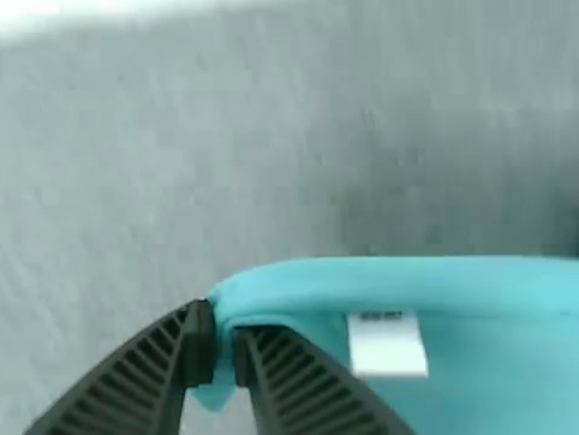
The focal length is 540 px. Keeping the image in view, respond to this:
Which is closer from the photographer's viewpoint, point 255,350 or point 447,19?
point 255,350

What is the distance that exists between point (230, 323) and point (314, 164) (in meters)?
0.231

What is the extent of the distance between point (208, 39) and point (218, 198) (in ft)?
0.381

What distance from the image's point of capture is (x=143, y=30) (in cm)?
37.3

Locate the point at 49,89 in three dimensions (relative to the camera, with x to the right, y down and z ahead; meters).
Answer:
(-0.162, -0.087, 0.359)

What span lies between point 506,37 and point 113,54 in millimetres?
263

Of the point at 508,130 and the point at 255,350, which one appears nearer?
the point at 255,350

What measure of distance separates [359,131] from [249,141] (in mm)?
71

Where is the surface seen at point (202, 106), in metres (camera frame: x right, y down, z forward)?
(-0.058, -0.073, 0.356)

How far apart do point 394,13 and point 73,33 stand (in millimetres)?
222

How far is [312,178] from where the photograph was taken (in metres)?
0.342

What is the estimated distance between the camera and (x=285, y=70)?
0.365 metres

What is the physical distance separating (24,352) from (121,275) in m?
0.070

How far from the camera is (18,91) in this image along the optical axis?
1.176ft

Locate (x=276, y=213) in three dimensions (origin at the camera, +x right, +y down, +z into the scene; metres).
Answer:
(-0.008, -0.003, 0.335)

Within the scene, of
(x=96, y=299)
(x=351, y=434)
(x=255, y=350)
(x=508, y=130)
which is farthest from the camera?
(x=508, y=130)

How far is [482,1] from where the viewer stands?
38.1 centimetres

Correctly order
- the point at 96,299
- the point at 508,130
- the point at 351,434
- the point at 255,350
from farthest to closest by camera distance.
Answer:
1. the point at 508,130
2. the point at 96,299
3. the point at 255,350
4. the point at 351,434

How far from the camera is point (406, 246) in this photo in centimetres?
32.9

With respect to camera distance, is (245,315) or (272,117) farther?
(272,117)

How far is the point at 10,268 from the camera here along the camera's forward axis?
1.055 feet

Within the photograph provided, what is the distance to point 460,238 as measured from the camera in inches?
13.05

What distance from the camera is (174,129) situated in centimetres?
35.1
